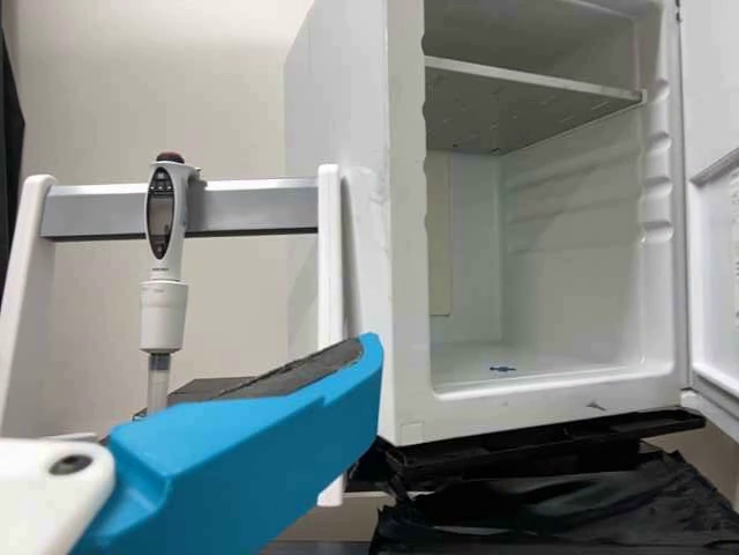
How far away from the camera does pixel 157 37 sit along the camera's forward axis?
39.87 inches

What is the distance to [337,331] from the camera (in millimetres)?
410

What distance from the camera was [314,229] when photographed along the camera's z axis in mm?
457

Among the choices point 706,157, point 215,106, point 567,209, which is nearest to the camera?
point 706,157

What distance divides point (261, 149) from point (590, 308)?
705 millimetres

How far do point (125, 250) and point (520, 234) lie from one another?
2.562 feet

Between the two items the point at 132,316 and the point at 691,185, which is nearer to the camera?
the point at 691,185

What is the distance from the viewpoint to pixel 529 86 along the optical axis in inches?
17.04

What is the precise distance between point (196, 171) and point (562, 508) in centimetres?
39.9

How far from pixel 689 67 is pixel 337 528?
454 mm

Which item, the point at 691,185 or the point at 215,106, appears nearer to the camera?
the point at 691,185

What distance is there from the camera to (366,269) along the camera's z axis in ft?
1.35

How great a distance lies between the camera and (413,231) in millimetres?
381

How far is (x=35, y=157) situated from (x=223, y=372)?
0.56 meters

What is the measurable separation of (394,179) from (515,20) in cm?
20.9

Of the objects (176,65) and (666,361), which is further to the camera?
(176,65)

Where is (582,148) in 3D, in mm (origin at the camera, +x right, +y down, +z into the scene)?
(218, -130, 534)

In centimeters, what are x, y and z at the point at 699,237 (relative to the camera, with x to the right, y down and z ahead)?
(26.9, -3.2, 42.6)

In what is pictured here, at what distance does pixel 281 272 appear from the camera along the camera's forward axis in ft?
3.51

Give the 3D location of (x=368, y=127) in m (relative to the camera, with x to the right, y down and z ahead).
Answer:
(0.000, -0.115, 0.402)

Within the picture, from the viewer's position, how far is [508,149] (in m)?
0.63

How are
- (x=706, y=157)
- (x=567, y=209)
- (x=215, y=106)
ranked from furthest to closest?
(x=215, y=106) → (x=567, y=209) → (x=706, y=157)

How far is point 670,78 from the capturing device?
43.7 cm
